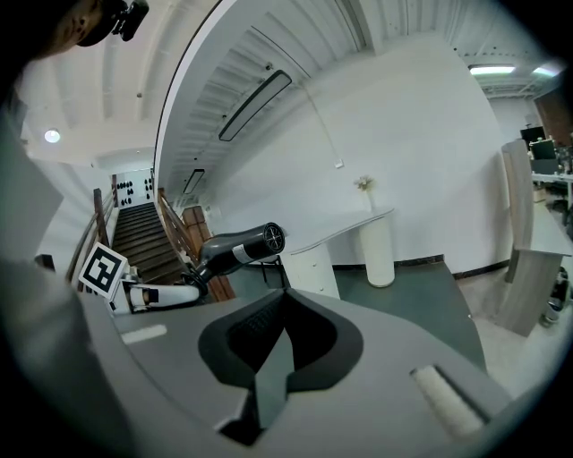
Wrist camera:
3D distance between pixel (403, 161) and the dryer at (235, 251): 1.65 metres.
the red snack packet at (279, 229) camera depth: Not in the image.
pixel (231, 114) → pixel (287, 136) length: 0.93 metres.
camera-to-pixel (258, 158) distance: 2.15 metres.
